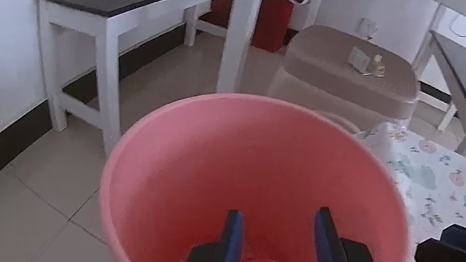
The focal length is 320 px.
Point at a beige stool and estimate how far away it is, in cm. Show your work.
Pixel: (316, 76)
Opposite edges: (285, 56), (415, 105)
Apparent size = √((415 - 285)² + (105 - 56)²) = 139 px
True size ≈ 25.4 cm
Distance from the camera = focal length × true size / apparent size = 320 × 25.4 / 139 = 58.5 cm
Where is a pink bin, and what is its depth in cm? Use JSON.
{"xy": [206, 156], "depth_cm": 29.9}
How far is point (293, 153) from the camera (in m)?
0.306
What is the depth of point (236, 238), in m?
0.105
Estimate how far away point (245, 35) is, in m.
0.600
